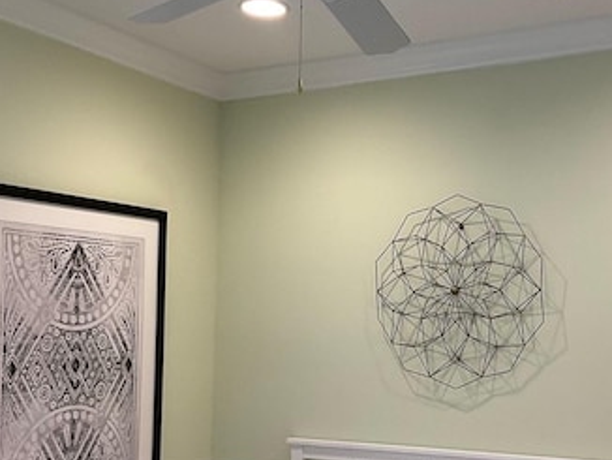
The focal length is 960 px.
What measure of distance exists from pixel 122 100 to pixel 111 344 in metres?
0.95

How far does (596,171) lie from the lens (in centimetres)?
343

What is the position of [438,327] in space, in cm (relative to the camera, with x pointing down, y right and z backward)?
(38, 51, -369)

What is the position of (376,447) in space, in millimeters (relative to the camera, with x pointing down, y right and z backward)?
(852, 275, -3719)

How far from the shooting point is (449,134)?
376 cm

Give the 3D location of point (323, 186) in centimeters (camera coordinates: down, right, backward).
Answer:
(-18, 8, -406)

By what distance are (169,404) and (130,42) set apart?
4.79 ft

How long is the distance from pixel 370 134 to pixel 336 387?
1044 millimetres

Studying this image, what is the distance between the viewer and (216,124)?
438 cm

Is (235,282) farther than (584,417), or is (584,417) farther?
(235,282)

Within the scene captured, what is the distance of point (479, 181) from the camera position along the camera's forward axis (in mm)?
3672

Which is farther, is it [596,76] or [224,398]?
[224,398]

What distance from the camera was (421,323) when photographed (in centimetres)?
373

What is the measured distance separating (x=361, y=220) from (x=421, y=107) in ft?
1.68

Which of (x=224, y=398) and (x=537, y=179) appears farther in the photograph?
(x=224, y=398)

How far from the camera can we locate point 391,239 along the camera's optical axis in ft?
12.7

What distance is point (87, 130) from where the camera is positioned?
3.70 metres

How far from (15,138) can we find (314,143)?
1234 mm

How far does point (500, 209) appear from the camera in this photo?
3.62 metres

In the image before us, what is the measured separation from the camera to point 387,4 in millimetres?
3358

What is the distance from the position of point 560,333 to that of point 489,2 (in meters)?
1.19
